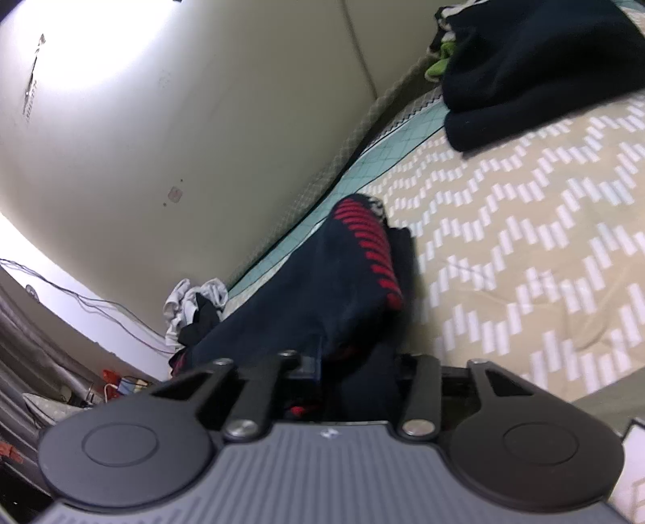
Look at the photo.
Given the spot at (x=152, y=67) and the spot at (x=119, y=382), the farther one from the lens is the spot at (x=119, y=382).
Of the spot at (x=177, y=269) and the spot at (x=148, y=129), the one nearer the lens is the spot at (x=148, y=129).
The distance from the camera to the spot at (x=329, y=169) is 43.0 cm.
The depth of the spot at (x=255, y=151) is 45.0 cm.
